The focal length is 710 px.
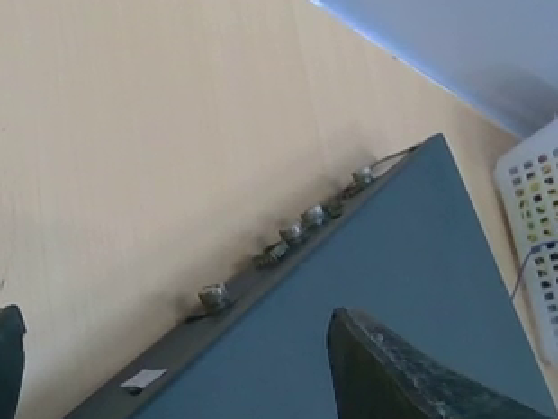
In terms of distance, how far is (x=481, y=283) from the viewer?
1.377 feet

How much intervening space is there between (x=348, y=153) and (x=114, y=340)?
0.772ft

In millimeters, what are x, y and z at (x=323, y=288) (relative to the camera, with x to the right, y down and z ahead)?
(16, 30, 271)

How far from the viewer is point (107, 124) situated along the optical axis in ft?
0.86

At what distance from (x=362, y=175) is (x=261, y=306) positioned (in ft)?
0.54

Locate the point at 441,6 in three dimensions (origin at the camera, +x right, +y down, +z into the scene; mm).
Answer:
(113, -142, 516)

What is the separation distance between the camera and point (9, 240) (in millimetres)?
210

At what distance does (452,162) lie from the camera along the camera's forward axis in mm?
441

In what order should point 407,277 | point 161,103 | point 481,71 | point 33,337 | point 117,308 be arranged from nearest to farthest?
point 33,337 → point 117,308 → point 161,103 → point 407,277 → point 481,71

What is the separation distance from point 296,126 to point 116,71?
13.3 centimetres

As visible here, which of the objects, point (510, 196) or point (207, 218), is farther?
point (510, 196)

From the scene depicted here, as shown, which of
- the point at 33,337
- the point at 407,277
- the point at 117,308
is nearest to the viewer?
the point at 33,337

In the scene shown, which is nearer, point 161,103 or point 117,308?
point 117,308

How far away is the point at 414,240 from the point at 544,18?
11.48 inches

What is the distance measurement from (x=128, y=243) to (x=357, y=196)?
134mm

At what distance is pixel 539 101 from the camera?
28.68 inches

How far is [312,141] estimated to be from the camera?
400mm

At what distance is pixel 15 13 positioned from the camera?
0.24 meters

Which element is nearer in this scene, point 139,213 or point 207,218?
point 139,213

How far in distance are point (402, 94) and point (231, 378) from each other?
1.227 ft

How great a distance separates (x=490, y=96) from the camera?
69.1 cm

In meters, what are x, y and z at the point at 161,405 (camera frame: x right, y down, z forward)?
(-0.031, 0.052, 0.183)

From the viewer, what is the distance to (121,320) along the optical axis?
23.9cm
